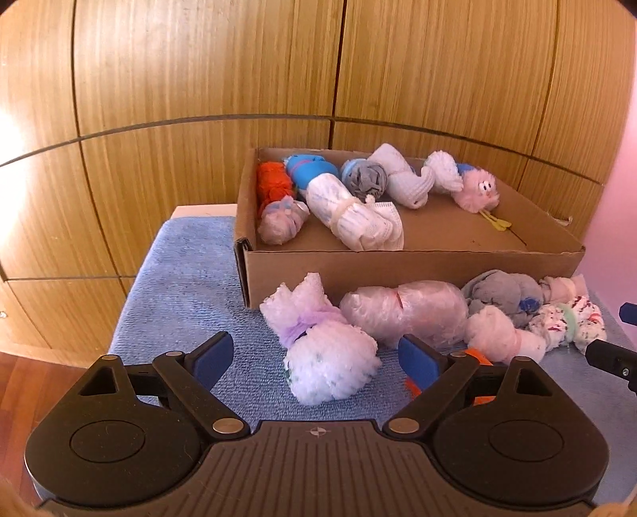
Q1. Checking: how far is the cardboard box at (398, 267) from my camera right now (centimetres)? Number only.
A1. 17.5

Q2. Which of the table at (191, 278) or the rolled bundles at (406, 314) is the shorter distance from the camera?
A2. rolled bundles

Q3. What distance separates the spot at (497, 336) from the camera (centimetres)? Number only.
A3. 15.1

